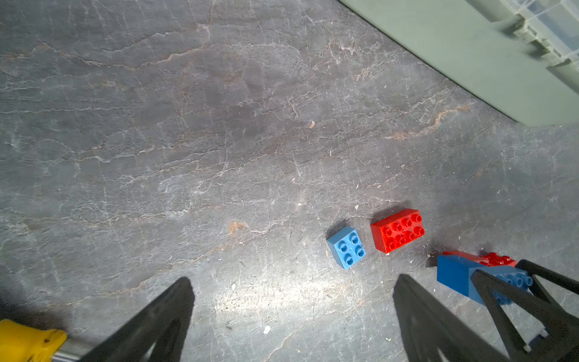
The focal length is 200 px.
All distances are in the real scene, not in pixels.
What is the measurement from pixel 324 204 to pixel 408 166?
13.6 centimetres

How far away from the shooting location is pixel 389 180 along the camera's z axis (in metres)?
0.270

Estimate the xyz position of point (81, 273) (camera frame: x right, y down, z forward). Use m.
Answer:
(-0.181, 0.079, 0.174)

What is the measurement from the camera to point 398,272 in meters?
0.271

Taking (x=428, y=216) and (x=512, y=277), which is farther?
(x=428, y=216)

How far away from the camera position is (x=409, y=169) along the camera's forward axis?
11.05 inches

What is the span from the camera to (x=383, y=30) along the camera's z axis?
0.261m

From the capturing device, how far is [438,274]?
0.911 ft

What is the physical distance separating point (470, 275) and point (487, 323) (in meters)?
0.172

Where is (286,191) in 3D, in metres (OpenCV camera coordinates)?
(-0.005, 0.016, 0.229)

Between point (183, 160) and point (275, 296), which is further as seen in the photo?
point (275, 296)

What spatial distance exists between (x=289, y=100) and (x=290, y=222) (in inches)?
5.15

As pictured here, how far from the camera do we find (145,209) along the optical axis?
189mm

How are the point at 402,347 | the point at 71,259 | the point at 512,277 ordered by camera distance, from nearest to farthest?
the point at 71,259 → the point at 512,277 → the point at 402,347

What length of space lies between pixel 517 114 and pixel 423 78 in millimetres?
170

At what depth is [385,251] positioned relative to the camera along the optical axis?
245mm

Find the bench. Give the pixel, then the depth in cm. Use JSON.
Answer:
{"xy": [188, 125], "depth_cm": 20.1}

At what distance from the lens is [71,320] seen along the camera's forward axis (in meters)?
0.171
